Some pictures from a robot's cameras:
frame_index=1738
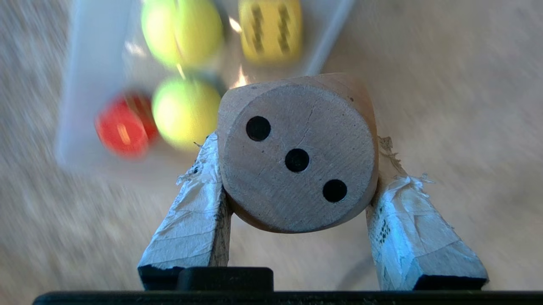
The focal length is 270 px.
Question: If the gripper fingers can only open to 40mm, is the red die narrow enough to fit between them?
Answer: no

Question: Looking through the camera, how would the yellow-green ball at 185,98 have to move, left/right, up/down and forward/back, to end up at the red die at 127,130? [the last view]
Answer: left 63mm, then down 28mm, then forward 17mm

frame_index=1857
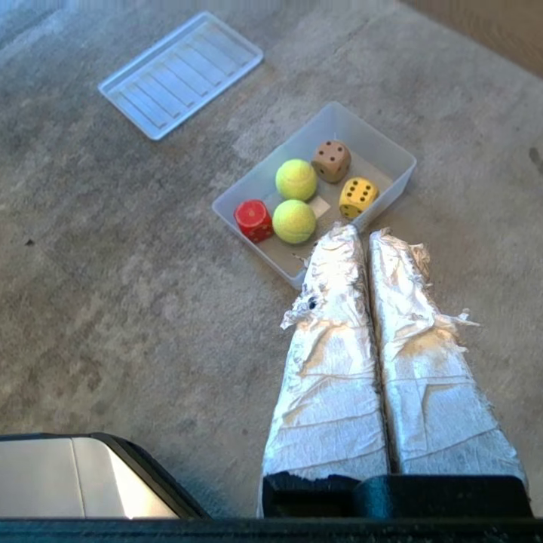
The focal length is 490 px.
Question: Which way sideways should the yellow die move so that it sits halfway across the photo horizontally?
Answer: left

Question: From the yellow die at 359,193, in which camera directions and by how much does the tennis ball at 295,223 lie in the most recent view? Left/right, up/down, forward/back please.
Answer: left 97mm, then down 48mm, then back 19mm

